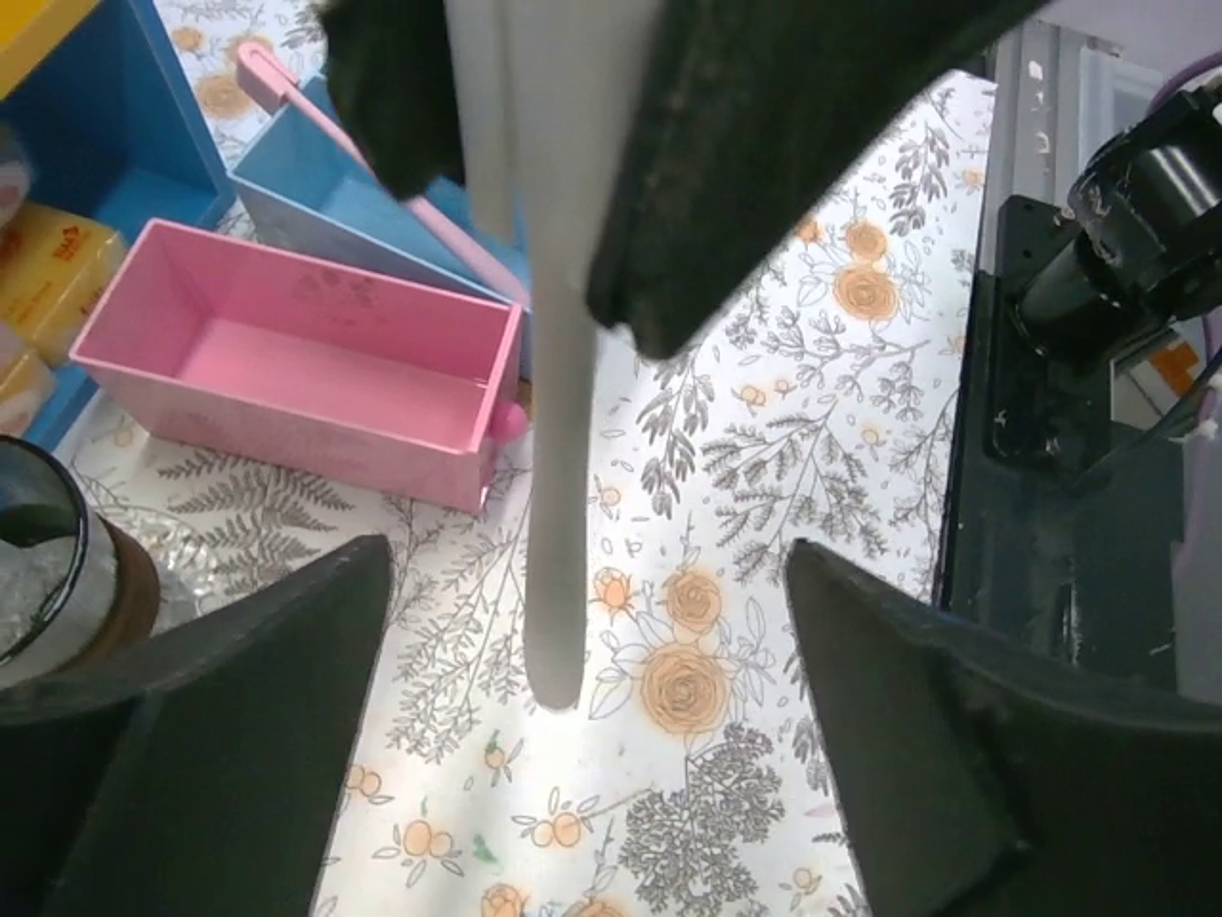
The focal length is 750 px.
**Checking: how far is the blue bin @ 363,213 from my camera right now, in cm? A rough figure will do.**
42 centimetres from the camera.

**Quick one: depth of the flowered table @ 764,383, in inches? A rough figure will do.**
Maybe 16 inches.

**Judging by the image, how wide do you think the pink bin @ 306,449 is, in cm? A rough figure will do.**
About 10 centimetres.

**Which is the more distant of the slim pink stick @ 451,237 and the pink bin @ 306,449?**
The slim pink stick, by depth.

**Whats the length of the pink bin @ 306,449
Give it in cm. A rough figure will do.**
close to 18 centimetres

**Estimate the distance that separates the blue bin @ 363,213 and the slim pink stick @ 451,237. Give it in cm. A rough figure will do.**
My estimate is 7 centimetres.

